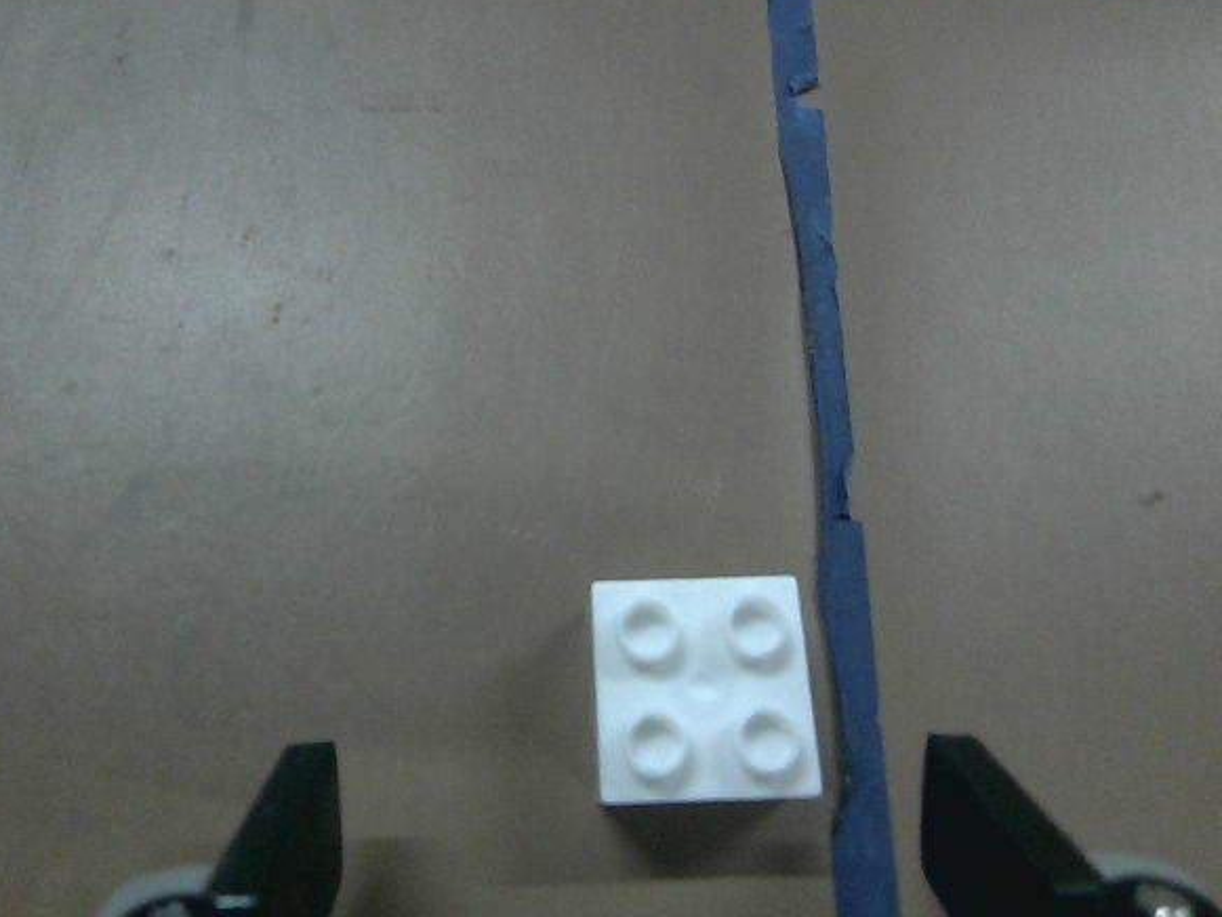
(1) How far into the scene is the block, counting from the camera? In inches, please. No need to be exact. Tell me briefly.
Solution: The distance between the lens and the block is 6 inches.
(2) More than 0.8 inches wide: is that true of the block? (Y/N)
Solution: Y
